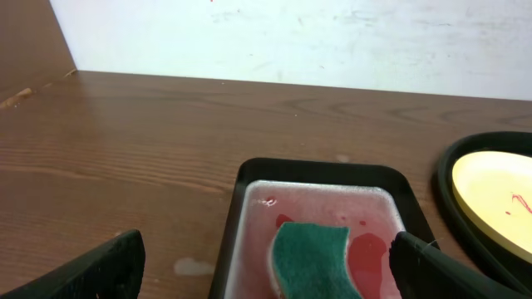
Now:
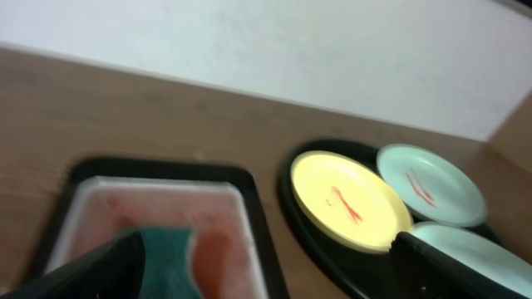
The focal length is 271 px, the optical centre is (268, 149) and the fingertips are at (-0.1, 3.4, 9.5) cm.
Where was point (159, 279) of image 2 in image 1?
[320, 274]
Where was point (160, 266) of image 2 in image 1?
[320, 262]
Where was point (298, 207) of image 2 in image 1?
[466, 216]
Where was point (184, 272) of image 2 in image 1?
[342, 271]
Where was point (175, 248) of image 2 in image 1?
[332, 247]
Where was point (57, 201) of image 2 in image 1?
[231, 197]
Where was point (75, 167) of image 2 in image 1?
[239, 167]
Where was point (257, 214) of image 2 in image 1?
[414, 220]
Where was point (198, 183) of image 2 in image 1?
[345, 185]
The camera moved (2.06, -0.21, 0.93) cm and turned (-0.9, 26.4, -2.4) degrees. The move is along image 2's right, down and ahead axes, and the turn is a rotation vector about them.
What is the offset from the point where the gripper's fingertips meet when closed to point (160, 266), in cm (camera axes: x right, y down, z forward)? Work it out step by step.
In image 1: (320, 262)
Lens distortion: small
Without the rotation = (320, 262) rotated by (0.9, -26.4, 2.4) degrees = (188, 259)
Shift in x = 188 - 160 = 28 px
Pixels from centre = 188 - 268 = -80 px
Depth = (focal length × move right - pixels from centre × move ahead) / shift = (271 × 2.06 - (-80) × 0.93) / 28 = (558.26 - (-74.4)) / 28 = 632.66 / 28 = 22.6 cm
Right of the camera = (x - centre x) × depth / focal length = (160 - 268) × 22.6 / 271 = -9.0 cm
Down from the camera = (y - centre y) × depth / focal length = (266 - 149) × 22.6 / 271 = 9.8 cm
From the fingertips = (right, down, depth) - fingertips = (-9.0, 9.8, 22.6) - (-0.1, 3.4, 9.5) = (-8.9, 6.4, 13.1) cm
Would closing now pinch that exact spot? no
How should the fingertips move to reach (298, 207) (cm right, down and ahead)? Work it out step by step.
In image 1: (466, 216)
Lens distortion: small, but there's too little parallax to triangulate reliably
Depth by eye ≈ 34.6 cm
Right of the camera = (x - centre x) × depth / focal length = (298 - 268) × 34.6 / 271 = 3.8 cm
Down from the camera = (y - centre y) × depth / focal length = (207 - 149) × 34.6 / 271 = 7.4 cm
From the fingertips = (right, down, depth) - fingertips = (3.8, 7.4, 34.6) - (-0.1, 3.4, 9.5) = (3.9, 4.0, 25.1) cm
Would closing now pinch that exact spot? no
